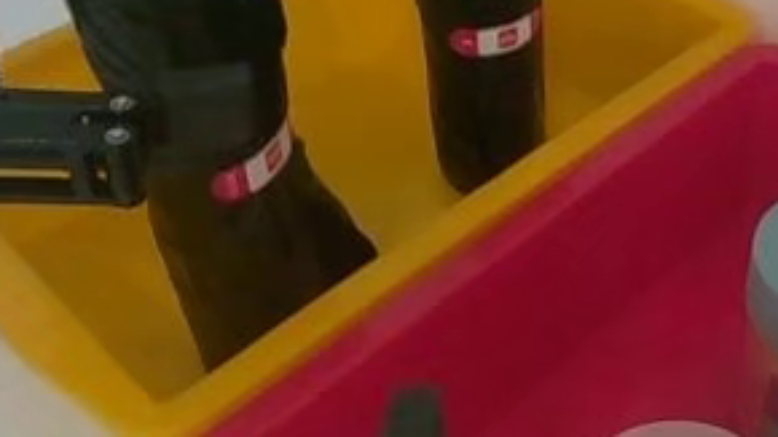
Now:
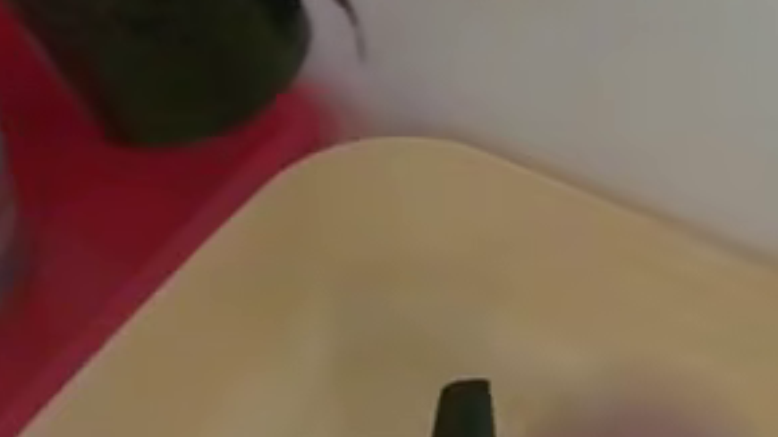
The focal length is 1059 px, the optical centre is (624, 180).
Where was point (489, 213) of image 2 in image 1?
out of view
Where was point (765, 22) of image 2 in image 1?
out of view
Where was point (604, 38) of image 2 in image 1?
out of view
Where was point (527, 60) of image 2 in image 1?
out of view
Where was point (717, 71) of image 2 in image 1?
out of view
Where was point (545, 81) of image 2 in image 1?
out of view
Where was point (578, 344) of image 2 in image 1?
out of view
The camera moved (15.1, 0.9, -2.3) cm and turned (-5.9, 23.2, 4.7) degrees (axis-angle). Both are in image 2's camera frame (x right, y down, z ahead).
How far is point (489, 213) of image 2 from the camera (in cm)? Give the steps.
Match in image 1: out of view, so can't triangulate
Depth by eye ≈ 34.3 cm
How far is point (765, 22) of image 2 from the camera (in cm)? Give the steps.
Match in image 1: out of view, so can't triangulate
Depth by eye ≈ 28.8 cm
